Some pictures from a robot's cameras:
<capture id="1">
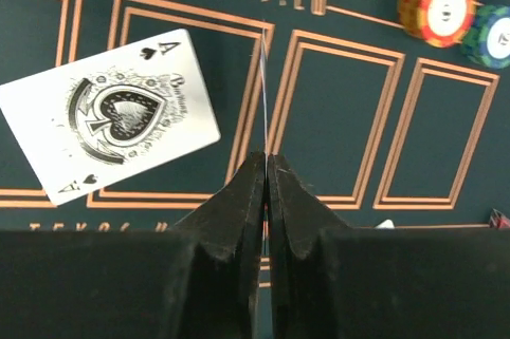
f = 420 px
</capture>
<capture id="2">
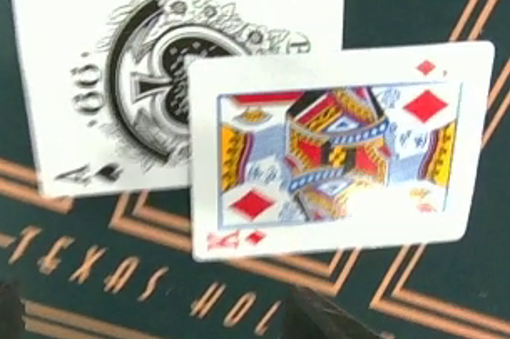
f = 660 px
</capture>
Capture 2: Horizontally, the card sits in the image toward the right.
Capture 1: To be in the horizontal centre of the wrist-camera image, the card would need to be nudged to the right.
